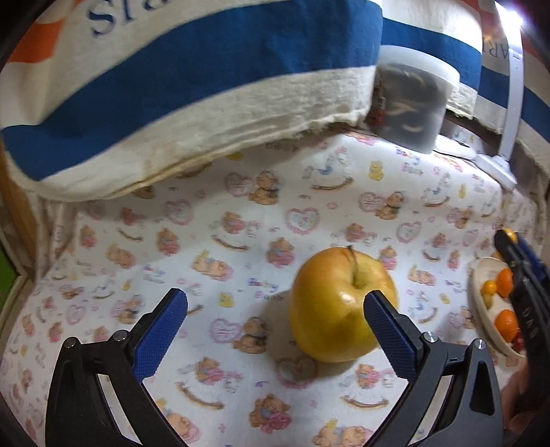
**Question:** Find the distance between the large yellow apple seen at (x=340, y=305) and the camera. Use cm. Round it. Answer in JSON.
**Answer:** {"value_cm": 12}

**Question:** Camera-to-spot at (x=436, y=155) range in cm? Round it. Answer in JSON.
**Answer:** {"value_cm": 18}

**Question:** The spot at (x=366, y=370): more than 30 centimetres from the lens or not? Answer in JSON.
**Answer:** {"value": false}

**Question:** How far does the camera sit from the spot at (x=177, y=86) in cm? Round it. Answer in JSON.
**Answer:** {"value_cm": 11}

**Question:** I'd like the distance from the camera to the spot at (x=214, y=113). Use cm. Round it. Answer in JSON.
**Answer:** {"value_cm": 12}

